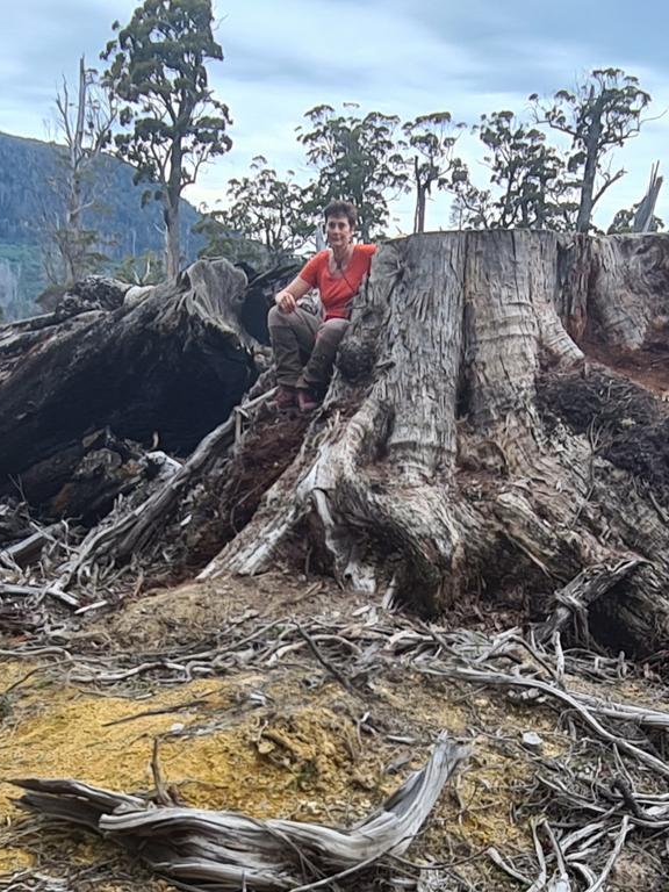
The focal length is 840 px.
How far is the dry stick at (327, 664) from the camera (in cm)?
289.7
